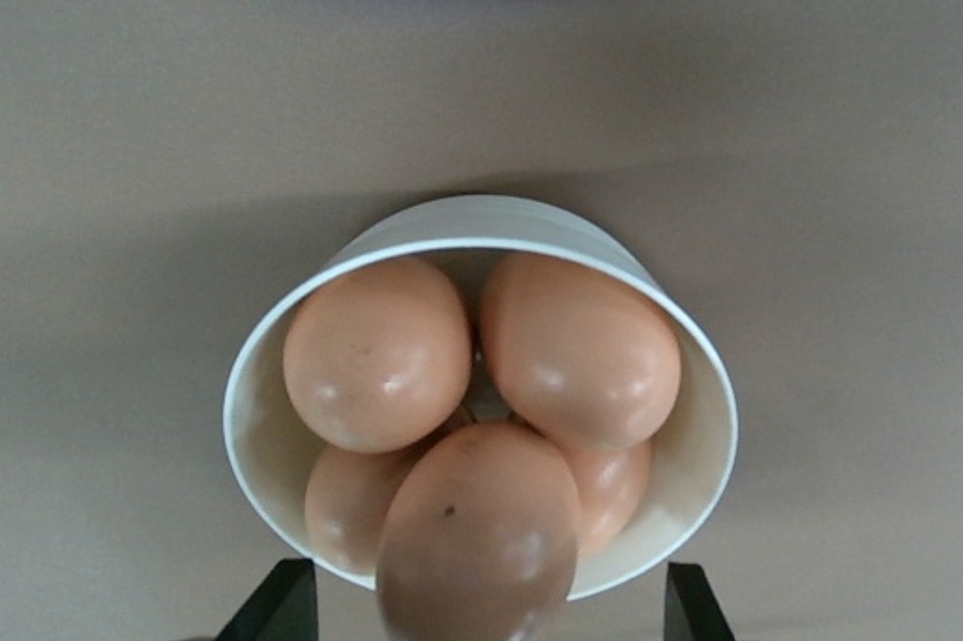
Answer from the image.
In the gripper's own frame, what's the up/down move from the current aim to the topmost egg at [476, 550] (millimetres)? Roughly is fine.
up: 18 mm
